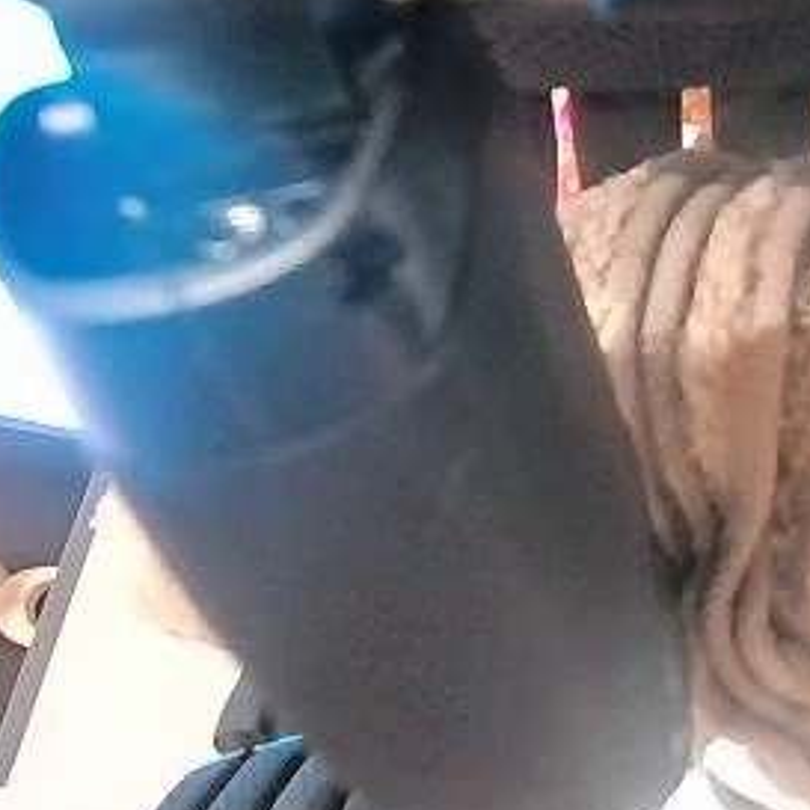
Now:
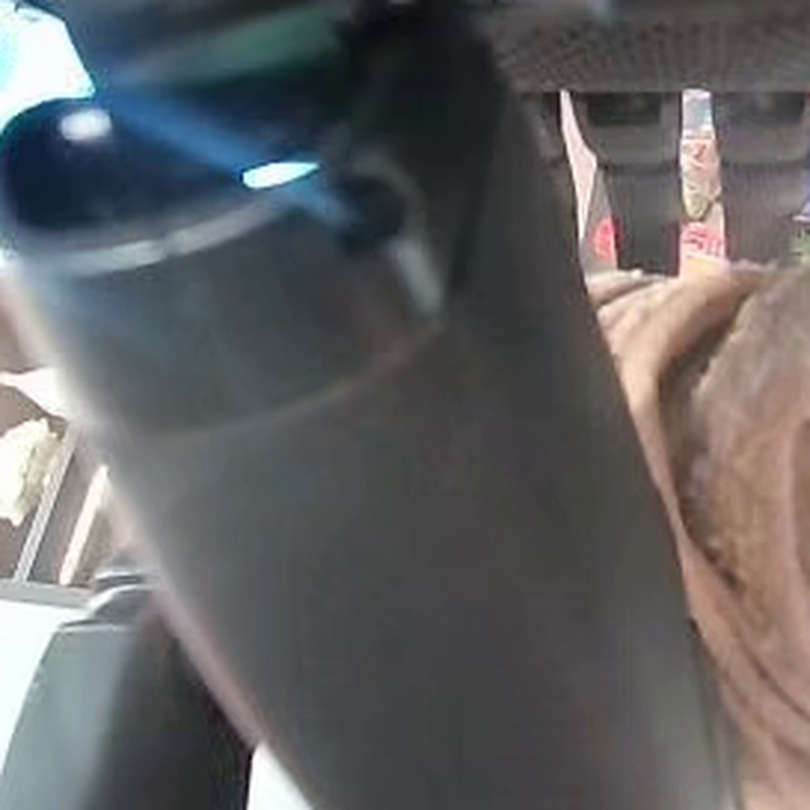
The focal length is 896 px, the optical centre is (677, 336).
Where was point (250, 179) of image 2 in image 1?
moved
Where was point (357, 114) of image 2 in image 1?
on the gripper
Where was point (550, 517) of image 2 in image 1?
on the gripper
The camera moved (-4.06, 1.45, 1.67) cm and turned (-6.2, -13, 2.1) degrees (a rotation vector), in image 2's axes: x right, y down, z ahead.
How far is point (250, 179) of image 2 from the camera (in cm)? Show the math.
In image 1: it moved, so can't triangulate
Estimated depth ≈ 5.3 cm
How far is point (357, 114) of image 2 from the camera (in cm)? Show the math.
In image 1: it moves with the camera, so can't triangulate
Estimated depth ≈ 5.5 cm
